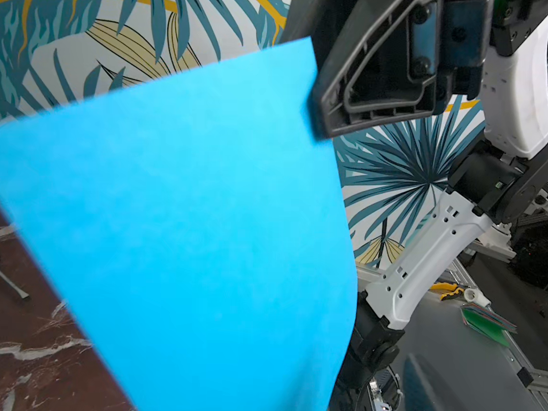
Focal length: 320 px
What's the offset between my fingertips and the paper at (x=179, y=248), per axis of my own frame?
A) right: 0.023 m, down: 0.054 m, back: 0.018 m
B) left: 0.023 m, down: 0.054 m, back: 0.018 m
C) left: 0.023 m, up: 0.054 m, back: 0.018 m
D) right: 0.023 m, up: 0.054 m, back: 0.018 m
C) left: 0.023 m, up: 0.054 m, back: 0.018 m
